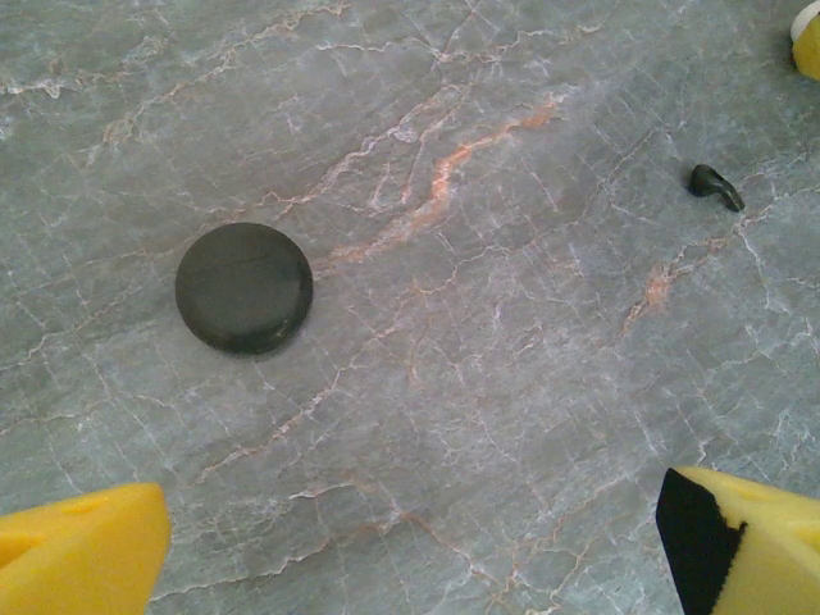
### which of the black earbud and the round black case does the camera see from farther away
black earbud

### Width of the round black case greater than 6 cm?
No.

